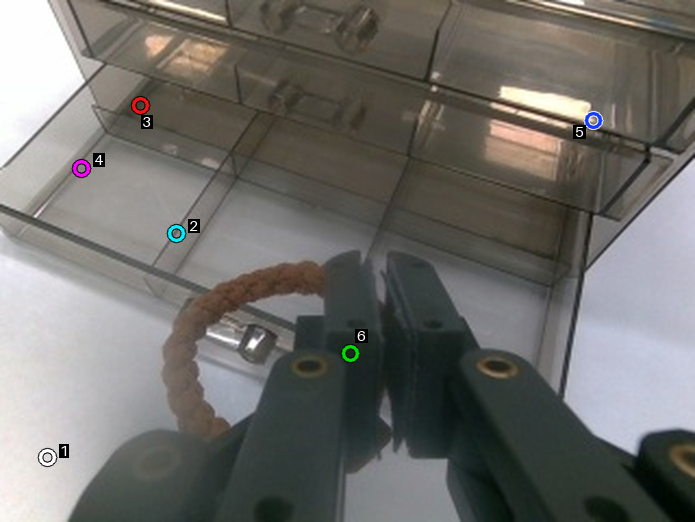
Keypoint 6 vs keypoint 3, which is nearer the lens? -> keypoint 6
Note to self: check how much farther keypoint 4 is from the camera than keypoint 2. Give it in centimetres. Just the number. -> 3.2
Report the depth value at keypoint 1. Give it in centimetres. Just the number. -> 15.2
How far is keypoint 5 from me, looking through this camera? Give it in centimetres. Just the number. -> 14.4
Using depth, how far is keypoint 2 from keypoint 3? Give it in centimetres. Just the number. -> 8.1
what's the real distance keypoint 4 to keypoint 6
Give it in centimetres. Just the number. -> 19.5
